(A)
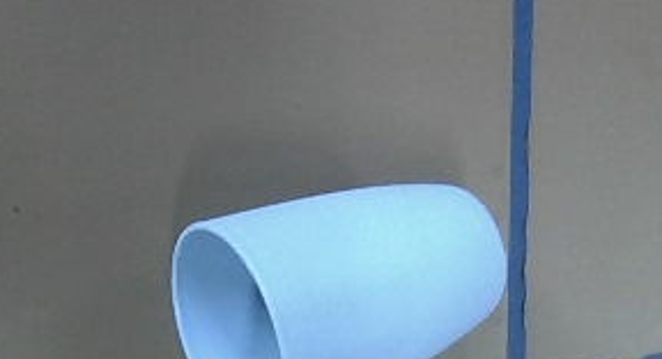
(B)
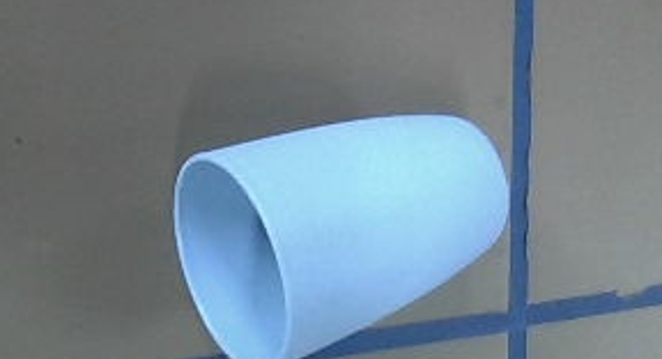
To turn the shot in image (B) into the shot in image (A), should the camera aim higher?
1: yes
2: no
1
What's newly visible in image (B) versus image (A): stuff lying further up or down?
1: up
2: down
2
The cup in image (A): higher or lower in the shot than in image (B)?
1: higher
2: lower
2
